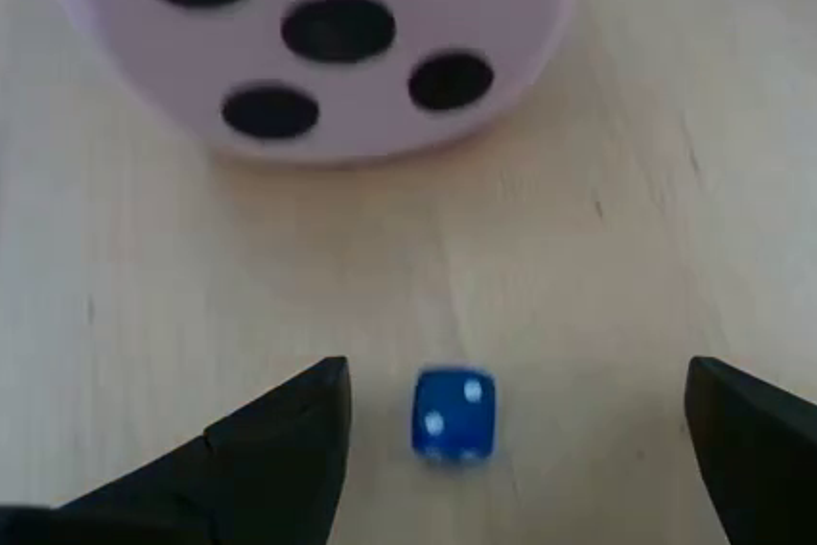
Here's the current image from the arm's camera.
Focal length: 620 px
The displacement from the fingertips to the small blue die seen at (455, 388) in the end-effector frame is 1.0 cm to the left, 0.2 cm down and 0.1 cm forward.
